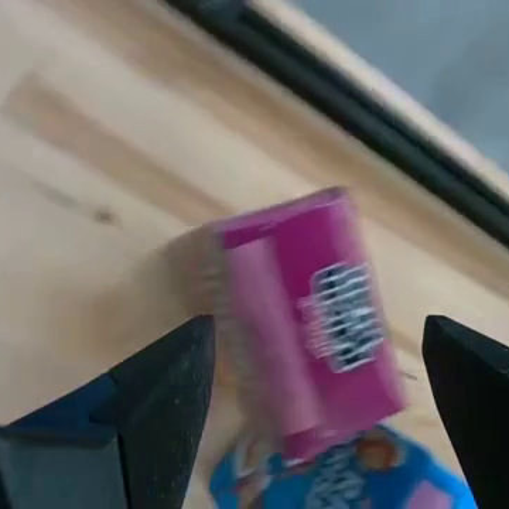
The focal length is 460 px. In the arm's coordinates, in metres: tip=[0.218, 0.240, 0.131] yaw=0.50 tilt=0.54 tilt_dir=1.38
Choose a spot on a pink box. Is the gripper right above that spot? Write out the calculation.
Pink box: at (299, 301)
Going straight down, the gripper lands at: (291, 330)
Gap right in the picture ~ 0.002 m
Gap up in the picture ~ 0.008 m
Picture right, in the arm's axes = (cos(yaw), sin(yaw)) = (cos(0.50), sin(0.50)) = (0.878, 0.479)
Picture up, in the arm's axes = (-sin(yaw), cos(yaw)) = (-0.479, 0.878)
Move = gap right * picture right + gap up * picture up = 0.002 * (0.878, 0.479) + 0.008 * (-0.479, 0.878) = (-0.002, 0.008) m
Goal = tip + move = (0.218, 0.240) + (-0.002, 0.008) = (0.216, 0.248) m
Length of the move = sqrt((-0.002)**2 + 0.008**2) = 0.008 m
Lined up (within 0.02 m)? 0.008 < 0.02, so yes
